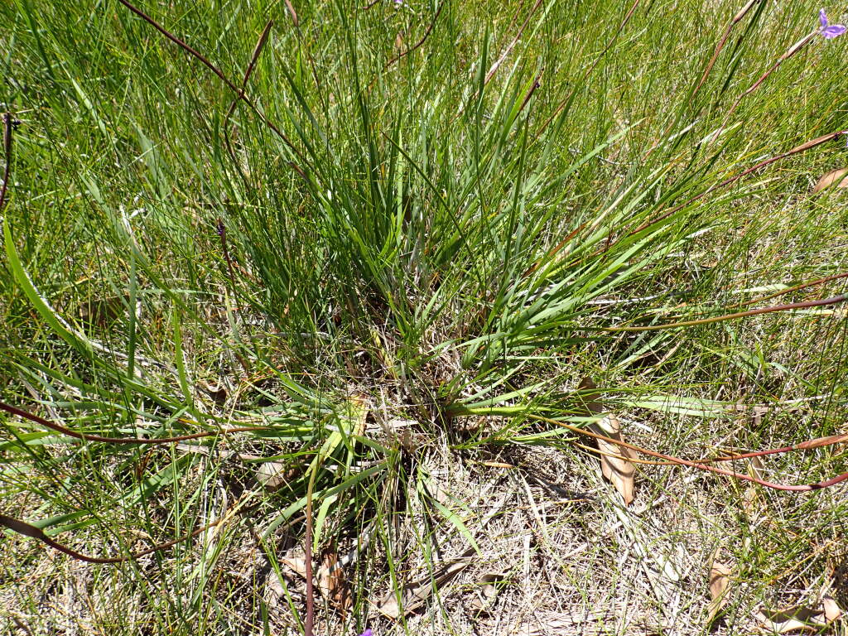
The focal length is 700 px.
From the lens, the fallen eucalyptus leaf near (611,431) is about 50.9 cm away.
